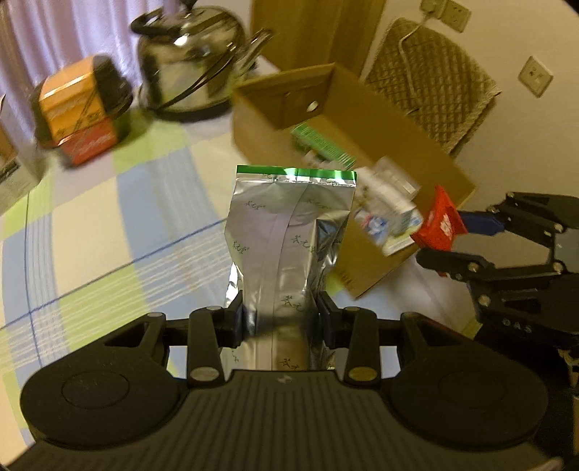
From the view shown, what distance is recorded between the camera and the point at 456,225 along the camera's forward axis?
0.19 m

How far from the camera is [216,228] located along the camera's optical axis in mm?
385

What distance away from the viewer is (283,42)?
654 mm

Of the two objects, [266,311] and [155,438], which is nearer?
[155,438]

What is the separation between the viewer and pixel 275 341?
0.12m

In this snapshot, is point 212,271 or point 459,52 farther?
point 459,52

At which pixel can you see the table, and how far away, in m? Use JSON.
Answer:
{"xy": [109, 225], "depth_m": 0.362}

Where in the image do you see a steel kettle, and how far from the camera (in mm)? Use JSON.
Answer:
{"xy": [195, 58], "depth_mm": 377}

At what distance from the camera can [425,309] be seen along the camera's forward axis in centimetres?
35.7

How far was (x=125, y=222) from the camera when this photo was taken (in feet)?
1.21

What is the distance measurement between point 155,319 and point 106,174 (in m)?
0.44

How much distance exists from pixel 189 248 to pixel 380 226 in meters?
0.26

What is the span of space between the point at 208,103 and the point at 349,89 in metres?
0.26

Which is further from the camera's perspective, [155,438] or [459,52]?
[459,52]

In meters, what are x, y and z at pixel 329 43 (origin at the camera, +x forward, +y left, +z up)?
(0.732, -0.151, 0.624)

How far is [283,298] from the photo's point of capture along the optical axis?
0.12 m

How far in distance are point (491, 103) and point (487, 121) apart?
0.06 metres

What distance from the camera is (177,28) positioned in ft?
0.95

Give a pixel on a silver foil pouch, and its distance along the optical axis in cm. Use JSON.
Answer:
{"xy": [290, 232], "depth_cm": 13.0}

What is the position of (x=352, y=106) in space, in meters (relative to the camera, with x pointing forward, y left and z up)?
(0.454, -0.127, 0.233)
